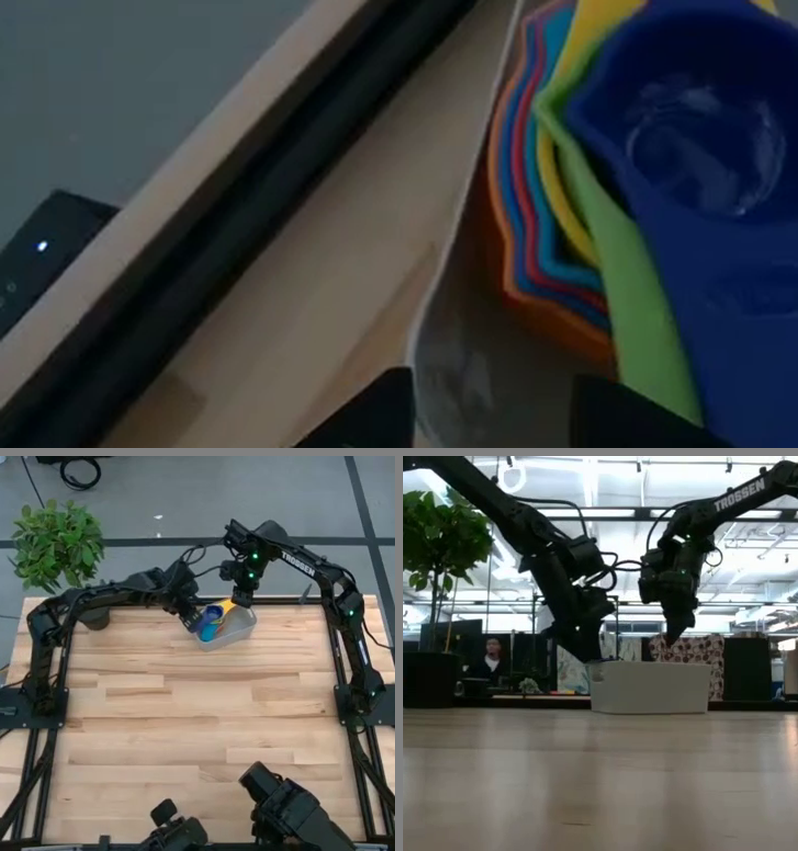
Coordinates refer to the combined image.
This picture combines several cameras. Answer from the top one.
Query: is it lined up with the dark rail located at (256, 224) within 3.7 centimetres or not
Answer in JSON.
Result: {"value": false}
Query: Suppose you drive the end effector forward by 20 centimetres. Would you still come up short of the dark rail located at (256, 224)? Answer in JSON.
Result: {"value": false}
